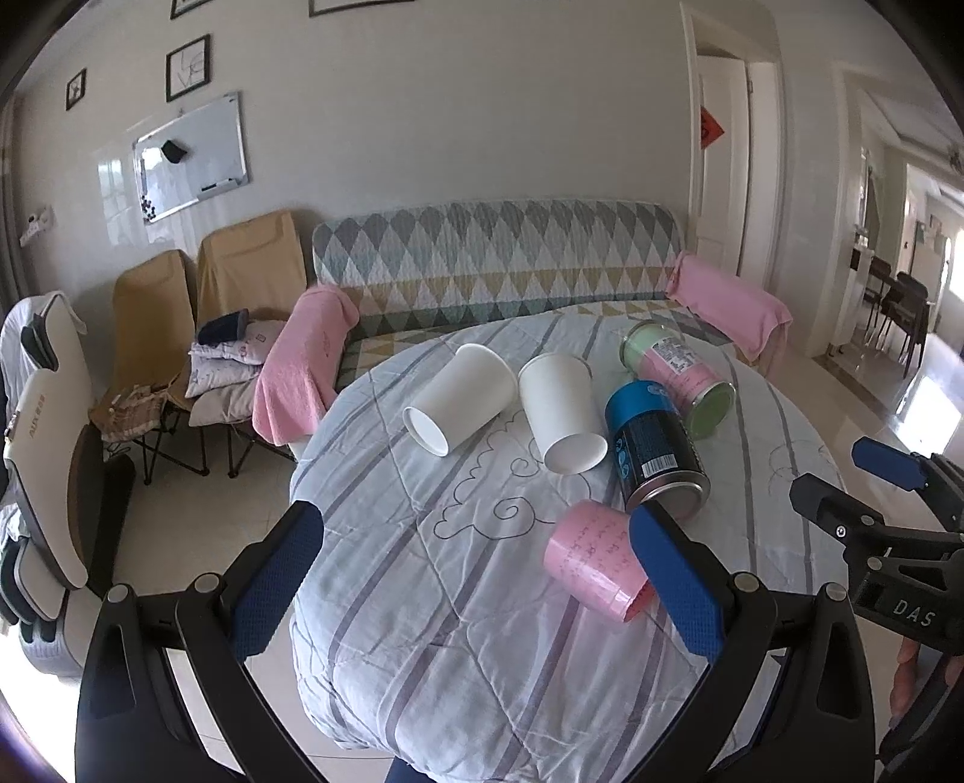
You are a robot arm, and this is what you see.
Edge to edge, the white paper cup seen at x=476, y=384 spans 5.9 centimetres.
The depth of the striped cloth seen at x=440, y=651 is 18.1 centimetres.
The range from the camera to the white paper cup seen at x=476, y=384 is 31.6 centimetres.
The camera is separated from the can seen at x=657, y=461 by 22.3 centimetres.
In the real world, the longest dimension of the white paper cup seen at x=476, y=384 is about 10.4 centimetres.
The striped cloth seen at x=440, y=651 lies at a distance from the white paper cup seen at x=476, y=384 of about 21.1 centimetres.
